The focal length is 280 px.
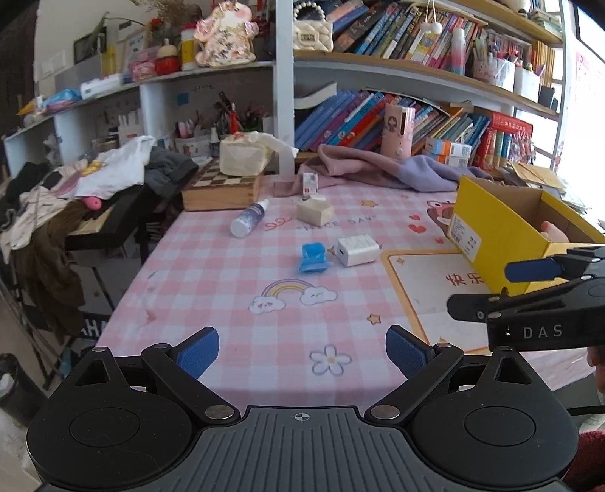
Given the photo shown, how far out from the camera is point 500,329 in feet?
0.38

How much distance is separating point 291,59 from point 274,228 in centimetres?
43.1

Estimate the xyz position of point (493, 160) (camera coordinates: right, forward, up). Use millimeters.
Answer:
(666, 785, 354)

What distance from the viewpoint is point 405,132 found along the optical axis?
2.149 ft

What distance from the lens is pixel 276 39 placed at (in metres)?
0.51

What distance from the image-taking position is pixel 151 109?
2.218 feet

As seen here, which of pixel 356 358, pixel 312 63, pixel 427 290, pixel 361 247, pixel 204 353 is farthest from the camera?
pixel 312 63

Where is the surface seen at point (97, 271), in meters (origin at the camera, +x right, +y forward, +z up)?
(-0.867, 0.954, -0.041)

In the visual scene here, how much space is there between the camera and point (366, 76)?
0.76m

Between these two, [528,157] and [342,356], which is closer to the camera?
[342,356]

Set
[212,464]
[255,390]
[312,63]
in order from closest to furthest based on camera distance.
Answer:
[212,464]
[255,390]
[312,63]

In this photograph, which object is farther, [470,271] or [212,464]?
[470,271]

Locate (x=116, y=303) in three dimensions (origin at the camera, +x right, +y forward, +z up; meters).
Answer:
(-0.840, 1.054, -0.187)

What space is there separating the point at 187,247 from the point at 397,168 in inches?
19.34

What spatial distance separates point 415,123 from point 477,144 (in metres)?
0.25

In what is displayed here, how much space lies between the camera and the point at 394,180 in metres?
0.65

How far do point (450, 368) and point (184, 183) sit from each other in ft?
2.40

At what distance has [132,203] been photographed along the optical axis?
52.5cm

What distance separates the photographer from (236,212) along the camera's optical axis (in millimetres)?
527

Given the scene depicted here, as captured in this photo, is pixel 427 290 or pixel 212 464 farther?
pixel 427 290

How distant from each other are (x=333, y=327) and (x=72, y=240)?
1.884ft

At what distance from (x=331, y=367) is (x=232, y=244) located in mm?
259

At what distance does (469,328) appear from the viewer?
0.952 feet
